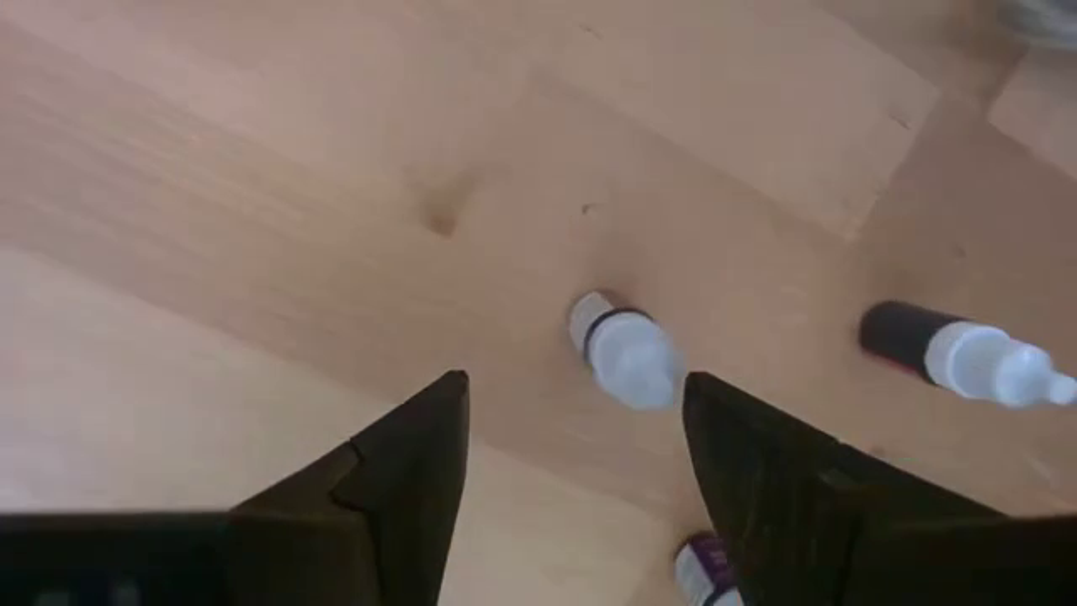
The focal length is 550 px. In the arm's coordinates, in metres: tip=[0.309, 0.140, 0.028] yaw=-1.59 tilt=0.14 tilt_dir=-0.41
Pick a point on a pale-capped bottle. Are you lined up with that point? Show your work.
Pale-capped bottle: at (621, 350)
Going straight down, the gripper lands at: (578, 363)
Offset right in the image ≈ 0.008 m
Offset up in the image ≈ 0.008 m
Image right, in the arm's axes = (cos(yaw), sin(yaw)) = (cos(-1.59), sin(-1.59)) = (-0.019, -1.000)
Image up, in the arm's axes = (-sin(yaw), cos(yaw)) = (1.000, -0.019)
Move = offset right · image right + offset up · image up = 0.008 · (-0.019, -1.000) + 0.008 · (1.000, -0.019) = (0.008, -0.008) m
Target = tip + move = (0.309, 0.140) + (0.008, -0.008) = (0.317, 0.132) m
Length of the move = √(0.008² + (-0.008)²) = 0.011 m
Lined up (within 0.02 m)? 0.011 < 0.02, so yes
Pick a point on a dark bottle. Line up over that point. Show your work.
Dark bottle: at (960, 350)
Going straight down, the gripper lands at: (578, 363)
Offset right in the image ≈ 0.092 m
Offset up in the image ≈ 0.004 m
Image right, in the arm's axes = (cos(yaw), sin(yaw)) = (cos(-1.59), sin(-1.59)) = (-0.019, -1.000)
Image up, in the arm's axes = (-sin(yaw), cos(yaw)) = (1.000, -0.019)
Move = offset right · image right + offset up · image up = 0.092 · (-0.019, -1.000) + 0.004 · (1.000, -0.019) = (0.002, -0.092) m
Target = tip + move = (0.309, 0.140) + (0.002, -0.092) = (0.311, 0.048) m
Length of the move = √(0.002² + (-0.092)²) = 0.092 m
Lined up before moving (within 0.02 m)? 0.092 ≥ 0.02, so no
